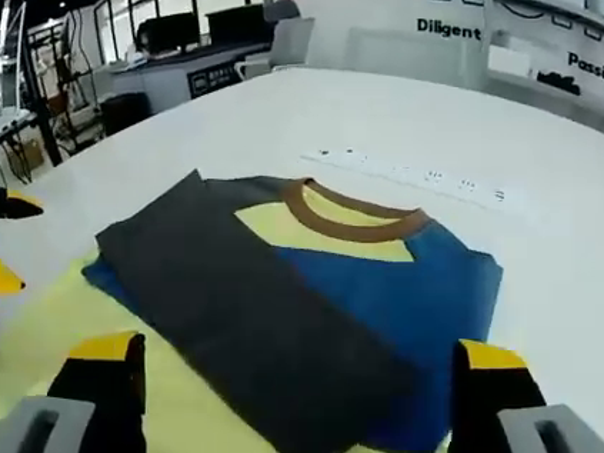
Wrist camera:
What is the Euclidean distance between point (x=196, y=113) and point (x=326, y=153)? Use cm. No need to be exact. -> 39 centimeters
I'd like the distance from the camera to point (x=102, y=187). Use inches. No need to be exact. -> 15 inches
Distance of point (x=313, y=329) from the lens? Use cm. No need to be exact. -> 19 centimeters
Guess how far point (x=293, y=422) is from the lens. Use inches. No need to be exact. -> 5 inches
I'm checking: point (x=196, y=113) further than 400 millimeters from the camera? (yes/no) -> yes
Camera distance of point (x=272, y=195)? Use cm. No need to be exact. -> 31 centimeters
